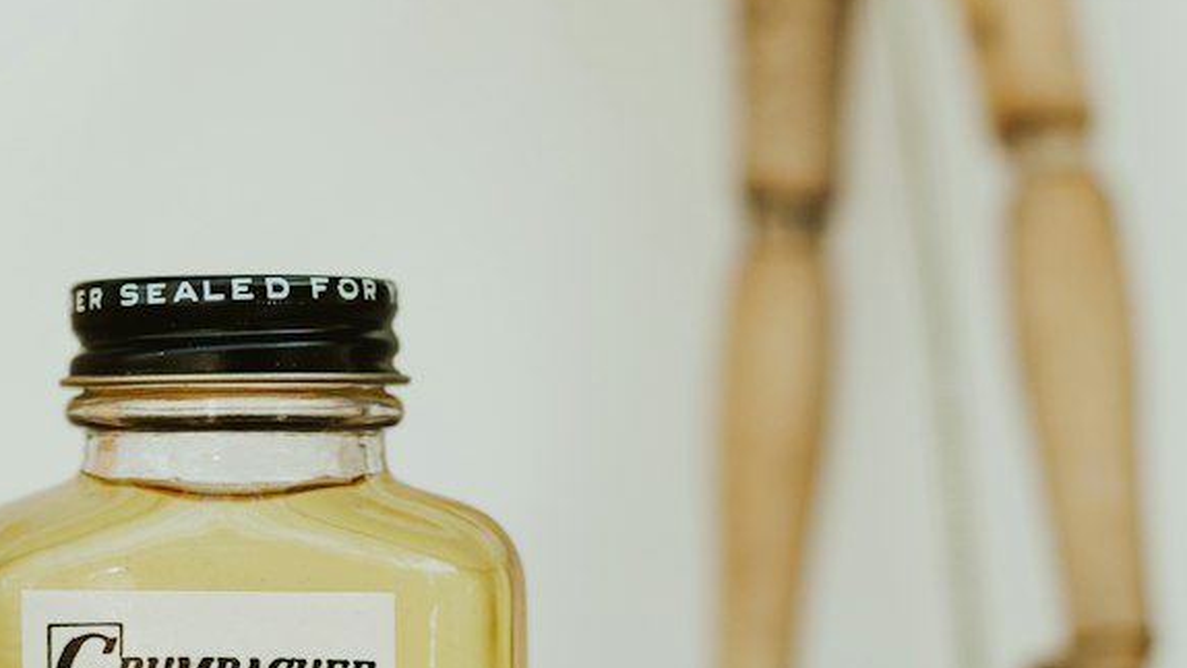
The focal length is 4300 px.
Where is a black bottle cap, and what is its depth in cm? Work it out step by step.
Location: (236, 327)
Opposite edges: (75, 327), (393, 325)
Apparent size = √((393 - 75)² + (327 - 325)²) = 318 px
Actual size ≈ 3.2 cm
Distance = focal length × actual size / apparent size = 4300 × 3.2 / 318 = 43.3 cm
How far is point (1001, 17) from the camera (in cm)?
60.0
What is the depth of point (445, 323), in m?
0.653
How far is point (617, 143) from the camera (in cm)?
65.2
